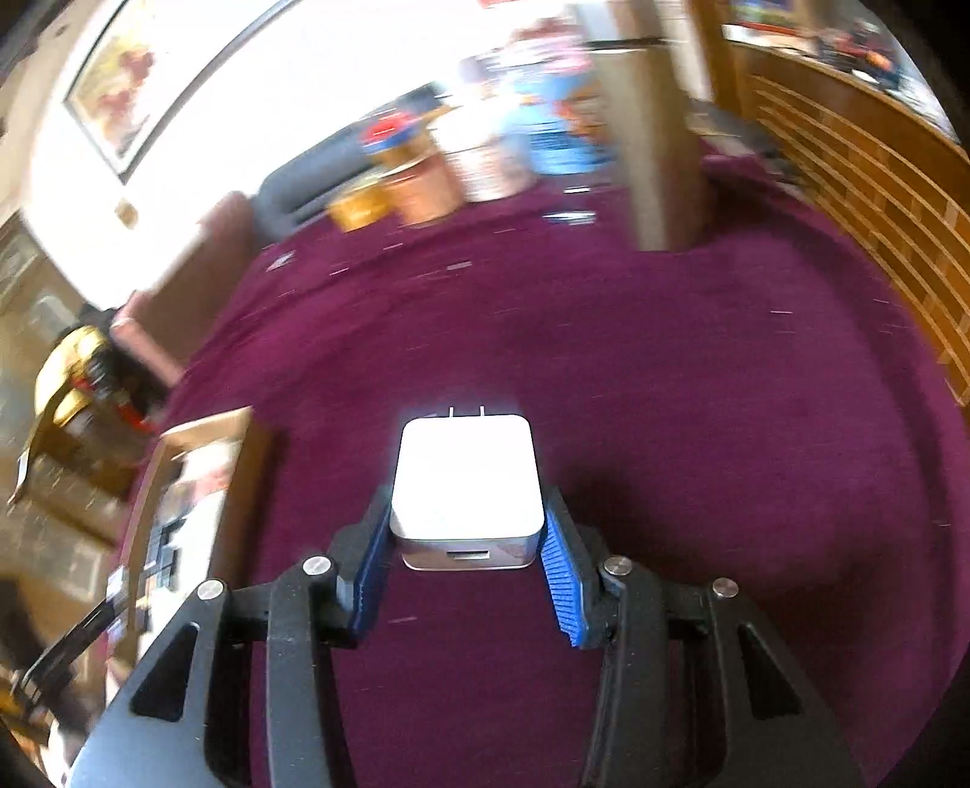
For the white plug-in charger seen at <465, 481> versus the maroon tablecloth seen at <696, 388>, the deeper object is the maroon tablecloth.
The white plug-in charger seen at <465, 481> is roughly 4.5 centimetres across.
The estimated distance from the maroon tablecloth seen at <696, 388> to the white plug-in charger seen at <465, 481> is 14.3 centimetres.
